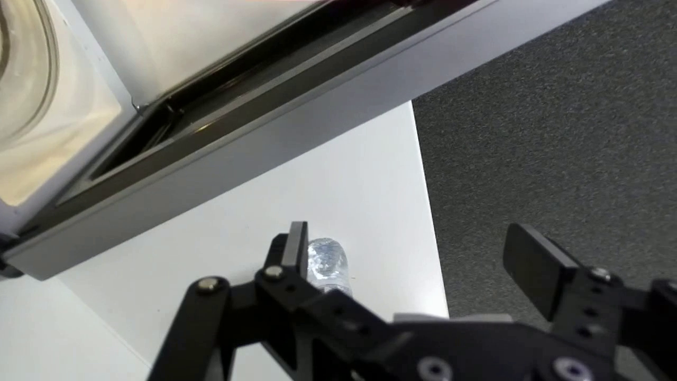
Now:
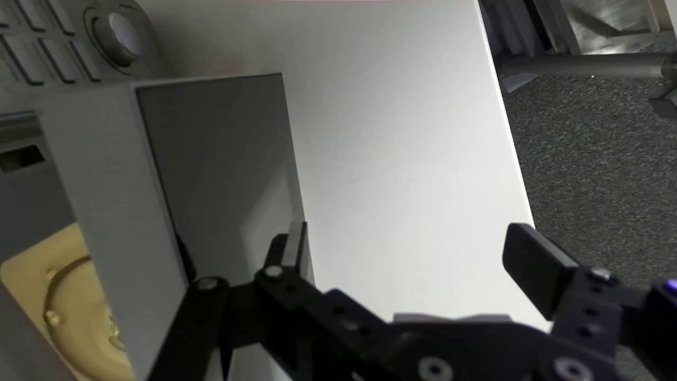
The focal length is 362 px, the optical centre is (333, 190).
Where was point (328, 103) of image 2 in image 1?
out of view
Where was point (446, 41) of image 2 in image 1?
out of view
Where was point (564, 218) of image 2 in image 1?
[480, 81]
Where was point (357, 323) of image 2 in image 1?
on the gripper
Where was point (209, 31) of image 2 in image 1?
out of view
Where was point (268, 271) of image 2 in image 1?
on the gripper
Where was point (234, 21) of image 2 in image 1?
out of view
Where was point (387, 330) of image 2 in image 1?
on the gripper
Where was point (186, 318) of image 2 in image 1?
on the gripper
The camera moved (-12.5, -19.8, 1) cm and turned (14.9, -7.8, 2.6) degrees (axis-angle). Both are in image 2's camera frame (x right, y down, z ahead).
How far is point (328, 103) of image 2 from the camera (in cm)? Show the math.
Match in image 1: out of view, so can't triangulate
Depth ≈ 34.1 cm
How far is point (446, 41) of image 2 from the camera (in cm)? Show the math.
Match in image 1: out of view, so can't triangulate
Depth ≈ 32.1 cm
